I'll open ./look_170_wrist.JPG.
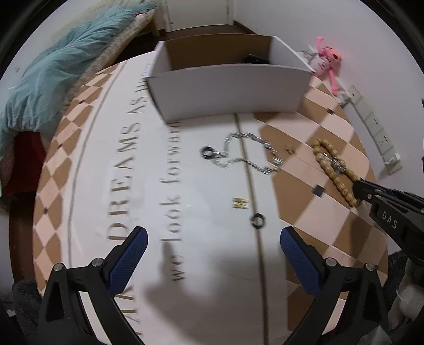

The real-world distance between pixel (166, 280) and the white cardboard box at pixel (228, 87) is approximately 19.8 centimeters.
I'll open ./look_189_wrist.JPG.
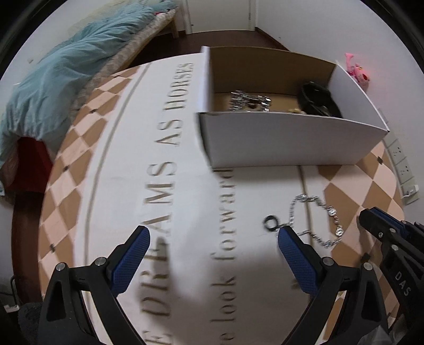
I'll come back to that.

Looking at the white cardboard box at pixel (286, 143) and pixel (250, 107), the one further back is pixel (250, 107).
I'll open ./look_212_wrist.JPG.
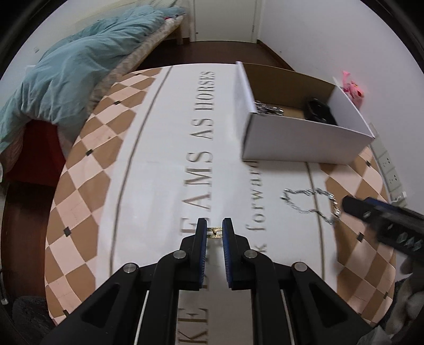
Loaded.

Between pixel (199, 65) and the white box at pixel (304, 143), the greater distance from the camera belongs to pixel (199, 65).
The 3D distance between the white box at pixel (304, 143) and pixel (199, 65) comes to 30.5 centimeters.
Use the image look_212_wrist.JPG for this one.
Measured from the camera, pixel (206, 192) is 16.9 centimeters away.
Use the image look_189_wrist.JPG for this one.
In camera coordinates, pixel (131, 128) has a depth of 18.6 centimeters.
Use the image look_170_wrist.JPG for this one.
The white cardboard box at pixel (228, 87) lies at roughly 15.1 centimeters from the camera.
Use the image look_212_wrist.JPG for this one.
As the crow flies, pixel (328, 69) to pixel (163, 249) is 124.9 centimeters.
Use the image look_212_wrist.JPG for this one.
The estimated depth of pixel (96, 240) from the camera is 13.9 centimeters.
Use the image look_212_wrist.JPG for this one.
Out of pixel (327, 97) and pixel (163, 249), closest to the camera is pixel (163, 249).
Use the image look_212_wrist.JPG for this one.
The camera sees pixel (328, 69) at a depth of 67.5 centimeters.
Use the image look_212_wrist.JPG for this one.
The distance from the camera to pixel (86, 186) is 16.8 centimeters.
